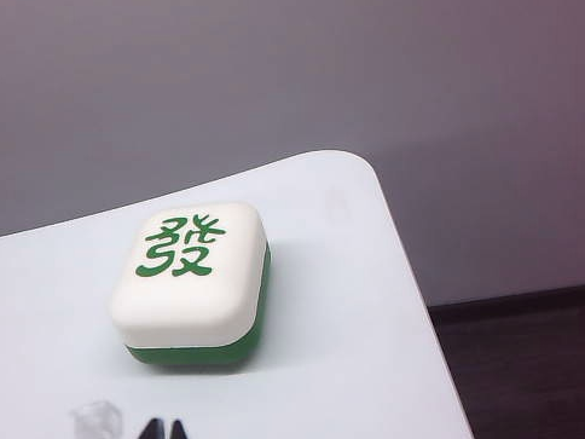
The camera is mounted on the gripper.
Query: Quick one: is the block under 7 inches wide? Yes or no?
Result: yes
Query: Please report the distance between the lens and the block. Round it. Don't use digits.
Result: twelve inches
